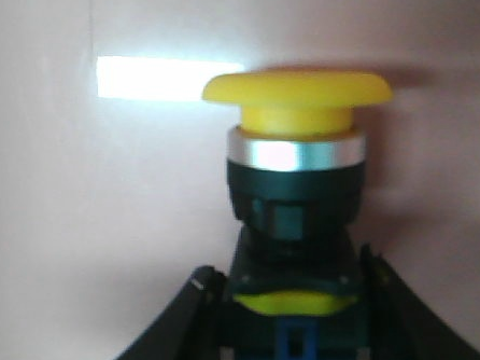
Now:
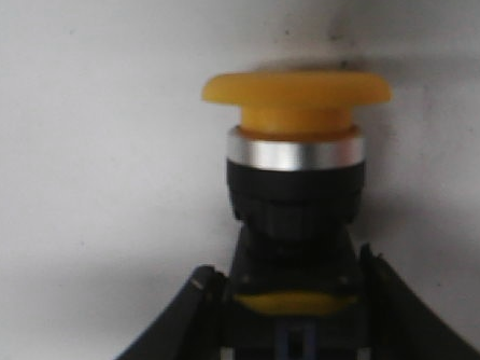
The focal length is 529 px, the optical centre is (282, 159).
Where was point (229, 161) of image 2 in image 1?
moved
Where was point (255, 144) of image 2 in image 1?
moved
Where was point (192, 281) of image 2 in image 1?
on the gripper
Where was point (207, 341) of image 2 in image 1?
on the gripper
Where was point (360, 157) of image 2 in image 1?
moved
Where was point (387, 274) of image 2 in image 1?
on the gripper
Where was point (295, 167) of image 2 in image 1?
moved
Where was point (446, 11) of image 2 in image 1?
out of view
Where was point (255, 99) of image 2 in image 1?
moved
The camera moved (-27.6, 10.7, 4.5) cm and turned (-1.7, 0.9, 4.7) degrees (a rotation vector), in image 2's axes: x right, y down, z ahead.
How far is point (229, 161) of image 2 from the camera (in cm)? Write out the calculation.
Same point in image 1: it moved, so can't triangulate
Estimated depth ~ 10.8 cm
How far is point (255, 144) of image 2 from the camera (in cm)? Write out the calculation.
Same point in image 1: it moved, so can't triangulate
Estimated depth ~ 10.2 cm
